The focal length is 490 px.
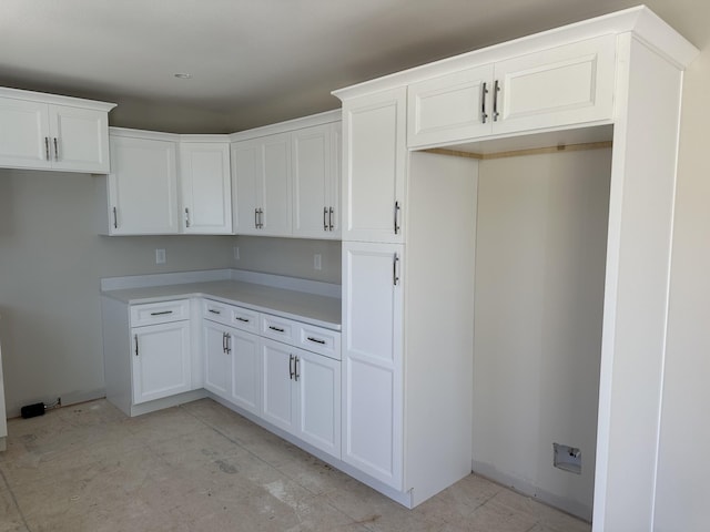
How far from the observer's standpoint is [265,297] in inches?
147

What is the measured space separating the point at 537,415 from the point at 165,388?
2757mm

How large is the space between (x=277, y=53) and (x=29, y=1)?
121cm

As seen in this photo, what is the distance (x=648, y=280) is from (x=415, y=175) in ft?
3.60

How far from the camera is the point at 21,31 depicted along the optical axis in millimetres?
2504

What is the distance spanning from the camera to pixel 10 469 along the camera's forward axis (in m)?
2.98

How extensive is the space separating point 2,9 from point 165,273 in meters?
2.47

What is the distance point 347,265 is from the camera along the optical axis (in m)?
2.69

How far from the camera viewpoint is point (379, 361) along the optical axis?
101 inches

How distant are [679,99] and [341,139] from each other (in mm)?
1758

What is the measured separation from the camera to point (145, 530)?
7.95ft

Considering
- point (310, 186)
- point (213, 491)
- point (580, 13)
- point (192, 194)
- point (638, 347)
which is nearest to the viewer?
point (638, 347)

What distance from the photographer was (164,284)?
4.35 metres

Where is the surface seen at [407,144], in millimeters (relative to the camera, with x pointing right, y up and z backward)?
(251, 577, -2320)

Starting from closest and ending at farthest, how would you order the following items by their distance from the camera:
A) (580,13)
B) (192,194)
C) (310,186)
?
(580,13), (310,186), (192,194)

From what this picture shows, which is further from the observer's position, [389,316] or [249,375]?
[249,375]

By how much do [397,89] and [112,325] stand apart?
9.72 feet

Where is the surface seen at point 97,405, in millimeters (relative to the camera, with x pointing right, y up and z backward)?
(-2100, -1134, -3975)

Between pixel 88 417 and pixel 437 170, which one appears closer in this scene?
pixel 437 170

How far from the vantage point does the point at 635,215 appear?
1779 mm

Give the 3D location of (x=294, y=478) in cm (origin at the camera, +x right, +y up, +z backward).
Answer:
(-36, -126, -289)

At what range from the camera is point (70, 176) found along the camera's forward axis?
382 centimetres

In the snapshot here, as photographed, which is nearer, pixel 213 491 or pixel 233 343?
pixel 213 491
